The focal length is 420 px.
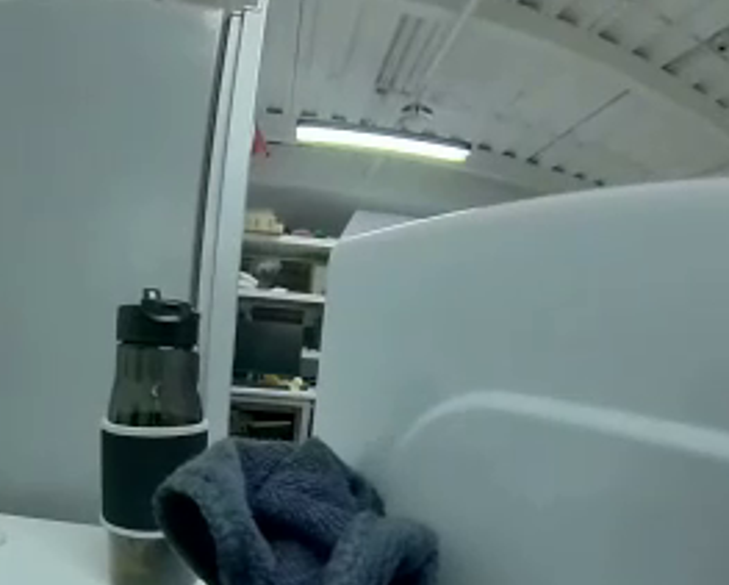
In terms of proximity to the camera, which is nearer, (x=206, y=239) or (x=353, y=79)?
(x=206, y=239)

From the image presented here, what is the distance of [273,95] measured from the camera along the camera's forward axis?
3204mm

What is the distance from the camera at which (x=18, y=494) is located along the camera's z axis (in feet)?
1.28

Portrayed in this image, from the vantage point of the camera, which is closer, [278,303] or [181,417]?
[181,417]

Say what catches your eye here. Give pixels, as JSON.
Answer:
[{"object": "cloth", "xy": [306, 564]}]

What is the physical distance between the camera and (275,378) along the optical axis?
2.80 meters

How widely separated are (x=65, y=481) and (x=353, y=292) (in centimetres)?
52.7

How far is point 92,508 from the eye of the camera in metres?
0.42

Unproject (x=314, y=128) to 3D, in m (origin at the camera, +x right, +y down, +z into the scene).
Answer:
(-0.301, -1.078, 2.821)

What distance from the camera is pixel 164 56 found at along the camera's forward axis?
0.55 metres

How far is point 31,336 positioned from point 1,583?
31.3 centimetres

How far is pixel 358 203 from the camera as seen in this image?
13.110ft

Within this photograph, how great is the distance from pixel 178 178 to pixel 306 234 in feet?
9.99

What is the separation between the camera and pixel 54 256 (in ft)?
1.52

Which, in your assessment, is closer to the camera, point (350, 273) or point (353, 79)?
point (350, 273)

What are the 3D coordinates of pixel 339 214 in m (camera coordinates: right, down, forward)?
(-0.232, -0.753, 4.215)

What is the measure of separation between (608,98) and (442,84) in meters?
1.12

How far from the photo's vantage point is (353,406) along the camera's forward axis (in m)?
0.13
